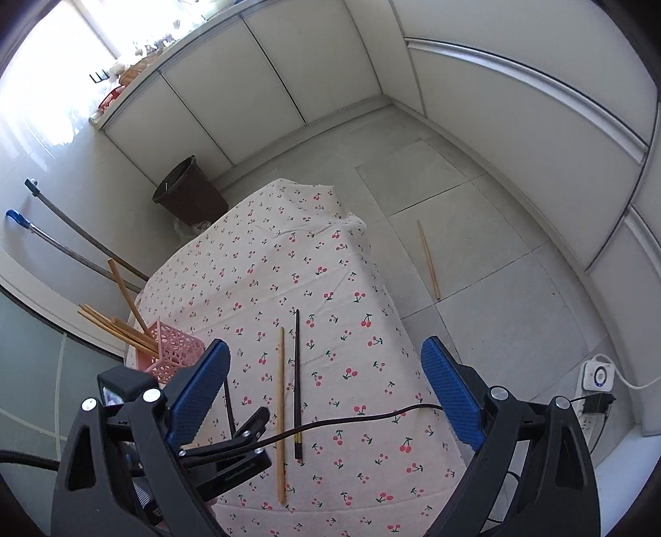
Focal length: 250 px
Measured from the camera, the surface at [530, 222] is 0.511 meters away.
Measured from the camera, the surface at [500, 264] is 0.506 meters away.
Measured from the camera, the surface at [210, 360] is 0.089 meters away.
